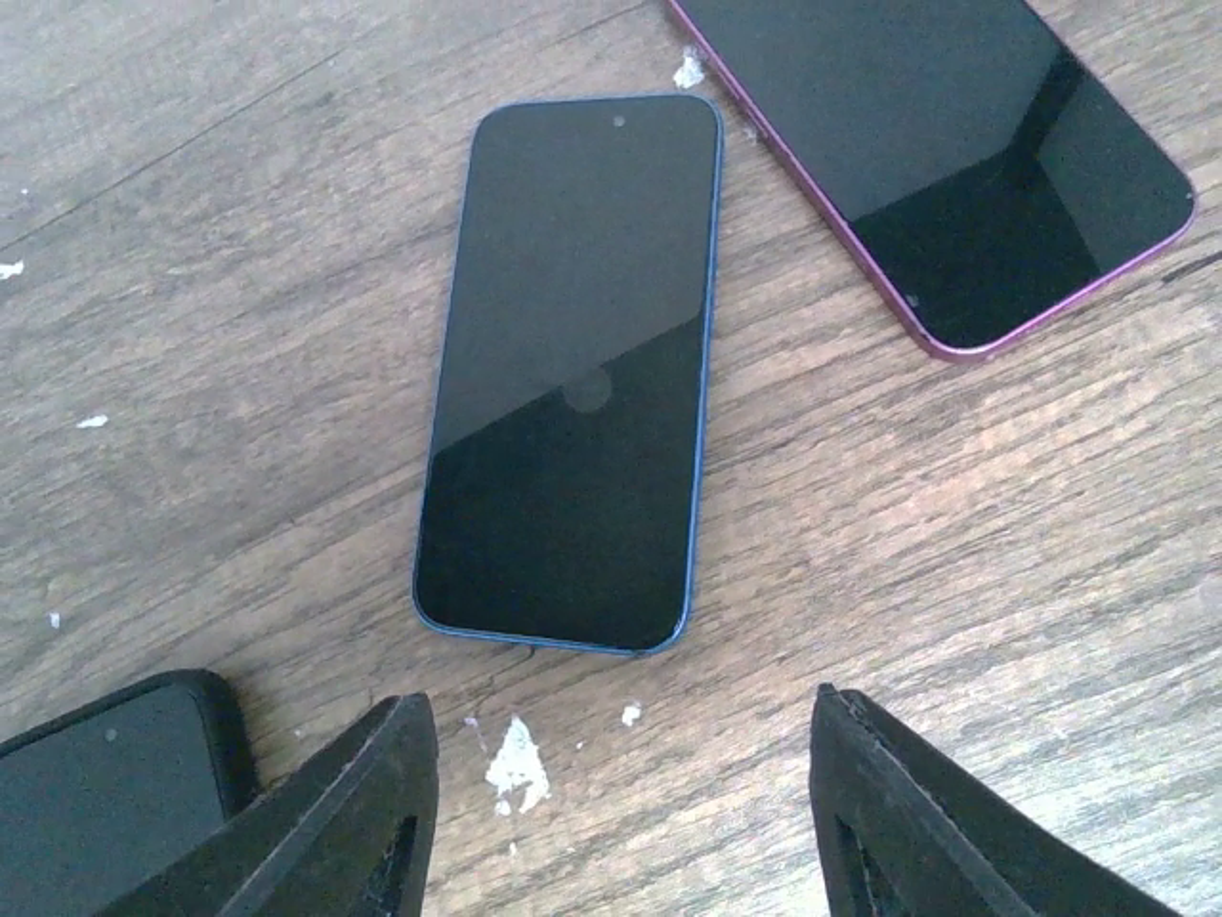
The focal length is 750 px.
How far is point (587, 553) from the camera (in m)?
0.18
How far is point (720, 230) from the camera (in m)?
0.20
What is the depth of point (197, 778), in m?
0.18
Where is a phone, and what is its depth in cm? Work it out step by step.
Location: (562, 488)
Edges: (548, 645), (589, 100)
Span in the image = √((589 − 548)² + (645 − 100)²) = 547 px
True span ≈ 14.7 cm
Depth = focal length × true span / span in the image = 750 × 14.7 / 547 = 20.2 cm
